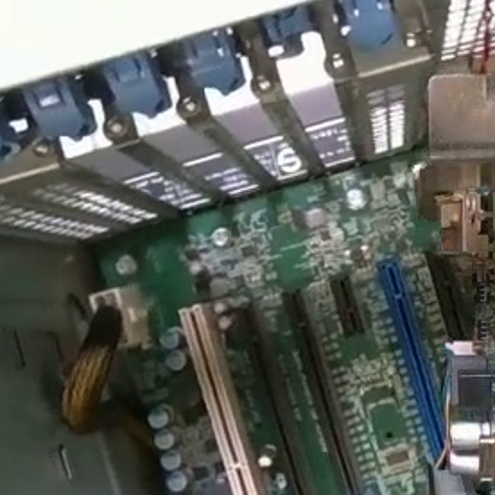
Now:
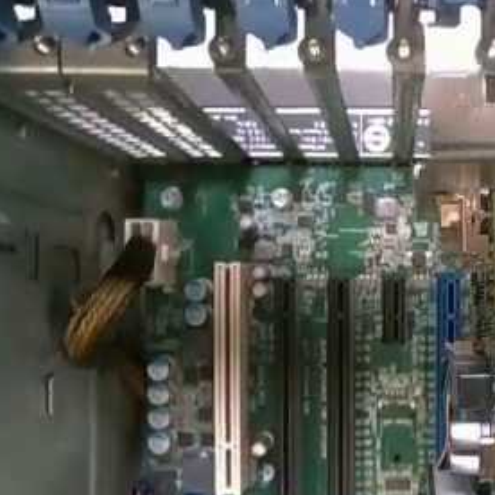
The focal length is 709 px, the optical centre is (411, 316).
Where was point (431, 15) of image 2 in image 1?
[278, 48]
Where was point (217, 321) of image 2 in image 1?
[196, 361]
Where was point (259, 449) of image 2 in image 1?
[265, 461]
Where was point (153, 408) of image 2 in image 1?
[163, 452]
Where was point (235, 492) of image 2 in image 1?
out of view
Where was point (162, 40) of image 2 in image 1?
[62, 136]
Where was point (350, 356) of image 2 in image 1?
[322, 357]
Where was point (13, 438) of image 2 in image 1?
out of view
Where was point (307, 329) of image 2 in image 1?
[278, 344]
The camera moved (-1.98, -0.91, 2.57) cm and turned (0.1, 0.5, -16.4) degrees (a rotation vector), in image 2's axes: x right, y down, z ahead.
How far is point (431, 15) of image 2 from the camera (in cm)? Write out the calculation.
Same point in image 1: (278, 48)
Lens distortion: small
Corrected for the turn = (278, 48) rotated by (-0.1, -0.5, 16.4) degrees = (353, 22)
Parallax in x = 353 − 431 = -78 px
Pixels from centre = 353 − 411 = -58 px
Depth = (focal length × move right − pixels from centre × move ahead) / parallax = (709 × (-1.98) − (-58) × 2.57) / (-78) = (-1403.82 − (-149.06)) / (-78) = -1254.76 / (-78) = 16.1 cm
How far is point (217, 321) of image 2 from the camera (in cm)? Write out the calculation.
Same point in image 1: (196, 361)
Lens distortion: small
Corrected for the turn = (196, 361) rotated by (-0.1, -0.5, 16.4) degrees = (185, 299)
Parallax in x = 185 − 217 = -32 px
Pixels from centre = 185 − 411 = -226 px
Depth = (focal length × move right − pixels from centre × move ahead) / parallax = (709 × (-1.98) − (-226) × 2.57) / (-32) = (-1403.82 − (-580.82)) / (-32) = -823 / (-32) = 25.7 cm
